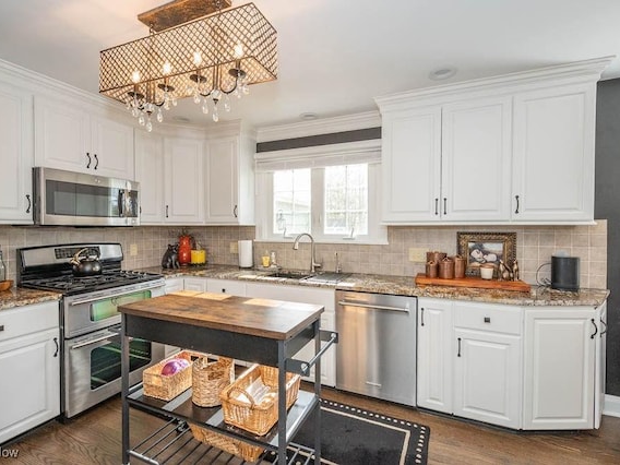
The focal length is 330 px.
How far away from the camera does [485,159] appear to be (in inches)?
98.8

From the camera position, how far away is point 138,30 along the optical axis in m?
1.84

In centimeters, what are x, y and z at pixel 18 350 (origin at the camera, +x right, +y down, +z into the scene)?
(-179, 73, 204)

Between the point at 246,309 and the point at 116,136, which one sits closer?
the point at 246,309

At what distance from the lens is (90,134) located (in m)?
2.77

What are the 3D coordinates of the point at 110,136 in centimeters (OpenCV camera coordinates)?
(-176, -84, 294)

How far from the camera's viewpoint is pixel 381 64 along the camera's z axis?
226 centimetres

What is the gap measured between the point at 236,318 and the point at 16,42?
2.09 m

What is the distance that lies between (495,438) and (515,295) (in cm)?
93

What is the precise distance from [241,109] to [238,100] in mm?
200

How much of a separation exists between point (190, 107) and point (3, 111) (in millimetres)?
1303

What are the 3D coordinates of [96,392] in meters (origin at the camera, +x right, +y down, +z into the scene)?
(-1.55, 1.16, 2.42)

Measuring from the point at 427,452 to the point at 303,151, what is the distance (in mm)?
2701

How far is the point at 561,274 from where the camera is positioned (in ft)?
7.95

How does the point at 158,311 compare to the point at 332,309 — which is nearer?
the point at 158,311

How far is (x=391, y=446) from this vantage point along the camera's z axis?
6.82 feet

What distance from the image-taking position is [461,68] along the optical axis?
2.30 metres

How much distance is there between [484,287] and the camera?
97.5 inches

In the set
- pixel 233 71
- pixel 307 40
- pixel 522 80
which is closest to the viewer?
pixel 233 71

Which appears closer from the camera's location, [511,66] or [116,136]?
[511,66]

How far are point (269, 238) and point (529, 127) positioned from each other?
8.38 feet

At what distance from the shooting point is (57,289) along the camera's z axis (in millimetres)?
2316

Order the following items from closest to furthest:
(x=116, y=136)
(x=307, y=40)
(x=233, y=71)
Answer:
(x=233, y=71) → (x=307, y=40) → (x=116, y=136)
